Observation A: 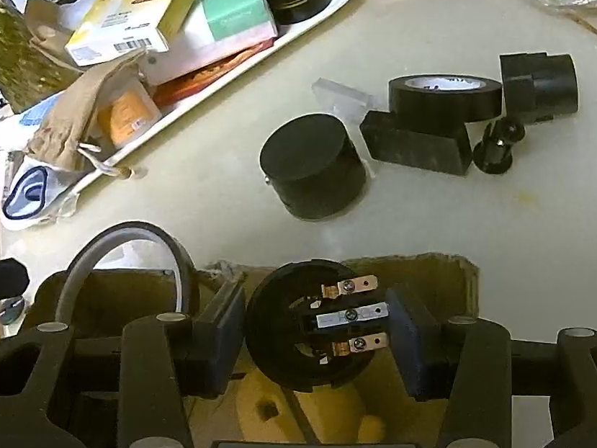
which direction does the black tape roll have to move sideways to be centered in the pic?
Left
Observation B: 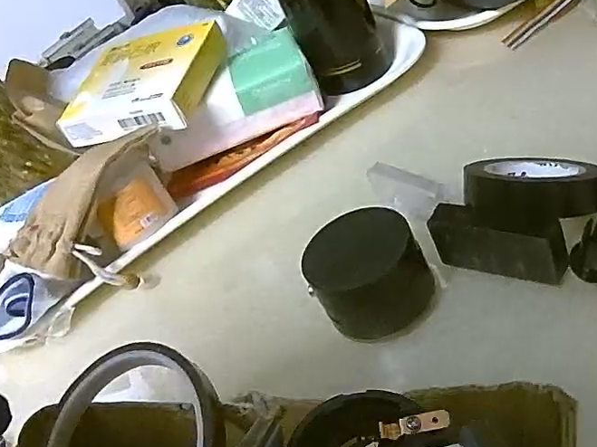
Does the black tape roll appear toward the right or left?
Right
